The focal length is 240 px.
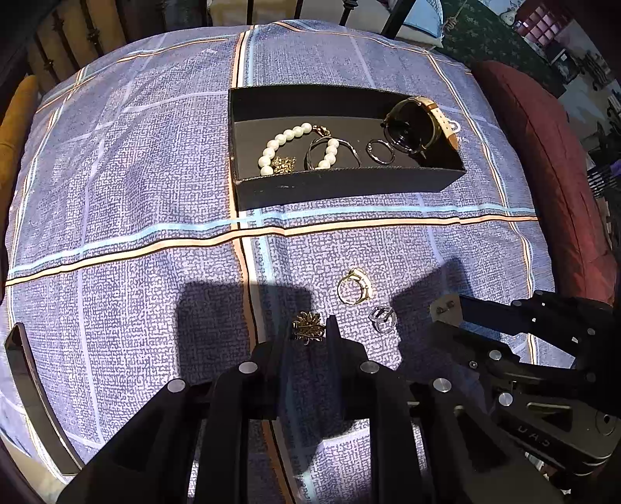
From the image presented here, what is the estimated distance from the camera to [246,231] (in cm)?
16.8

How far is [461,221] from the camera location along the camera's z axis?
21.7 centimetres

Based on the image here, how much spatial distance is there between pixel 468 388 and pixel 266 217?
23.2 centimetres

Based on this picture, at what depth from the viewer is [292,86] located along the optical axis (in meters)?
0.159

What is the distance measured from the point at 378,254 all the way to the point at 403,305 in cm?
4.5

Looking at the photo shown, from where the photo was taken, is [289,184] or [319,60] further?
[319,60]

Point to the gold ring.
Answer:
(354,286)

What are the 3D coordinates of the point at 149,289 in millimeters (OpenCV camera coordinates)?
(-115, 20, 141)

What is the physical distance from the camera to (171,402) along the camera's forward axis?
5.8 cm

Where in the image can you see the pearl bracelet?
(294, 146)

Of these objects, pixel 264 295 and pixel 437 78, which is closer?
pixel 264 295

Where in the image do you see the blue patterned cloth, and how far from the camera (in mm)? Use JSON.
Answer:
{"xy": [136, 194], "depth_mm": 151}

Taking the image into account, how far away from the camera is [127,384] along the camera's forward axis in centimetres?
11.8

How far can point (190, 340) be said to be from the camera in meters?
0.140

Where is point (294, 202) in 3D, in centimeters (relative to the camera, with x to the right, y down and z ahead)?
(-1.2, -4.6, 18.2)

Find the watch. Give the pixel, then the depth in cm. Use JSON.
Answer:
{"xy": [414, 124], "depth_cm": 20.0}

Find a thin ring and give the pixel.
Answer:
[381, 151]

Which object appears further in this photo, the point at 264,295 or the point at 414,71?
the point at 414,71

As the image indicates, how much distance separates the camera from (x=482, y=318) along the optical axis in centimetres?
12.7

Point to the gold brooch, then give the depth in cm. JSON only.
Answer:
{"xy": [307, 328], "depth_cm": 15.0}

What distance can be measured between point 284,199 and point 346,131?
0.341 ft

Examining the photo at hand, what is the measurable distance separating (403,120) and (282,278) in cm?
20.4

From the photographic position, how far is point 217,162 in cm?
17.8
